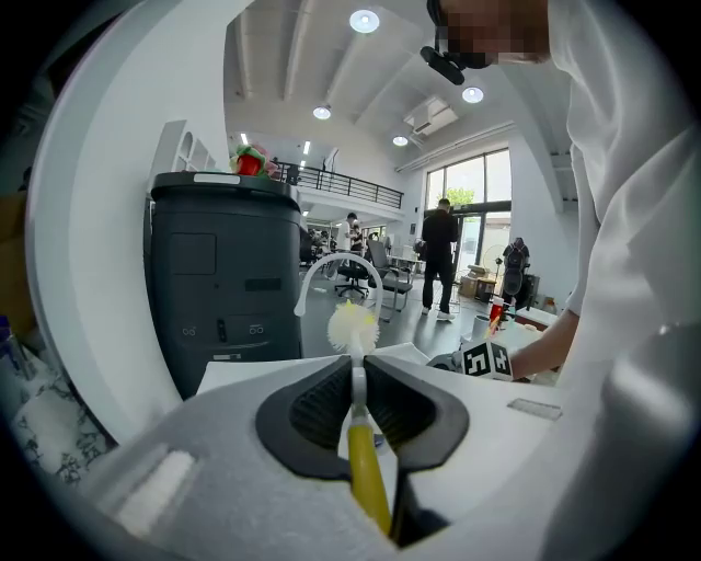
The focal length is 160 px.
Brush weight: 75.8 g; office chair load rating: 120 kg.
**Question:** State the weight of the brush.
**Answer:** 75.8 g

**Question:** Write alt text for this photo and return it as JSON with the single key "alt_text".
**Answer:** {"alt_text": "Fisheye view of a gripper holding a brush with a yellow handle in a bright, high-ceilinged workspace with people in the background."}

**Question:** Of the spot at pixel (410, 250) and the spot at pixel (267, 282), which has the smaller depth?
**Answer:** spot at pixel (267, 282)

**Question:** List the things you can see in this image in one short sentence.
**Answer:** There are a gripper, a brush, a dark cabinet-like unit, office chairs, people, a railing, ceiling lights and large windows.

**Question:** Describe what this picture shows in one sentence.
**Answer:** A black gripper holds a brush with white bristles and a yellow handle over a white surface, while a person in white stands close by on the right and others are farther back in a large, bright room.

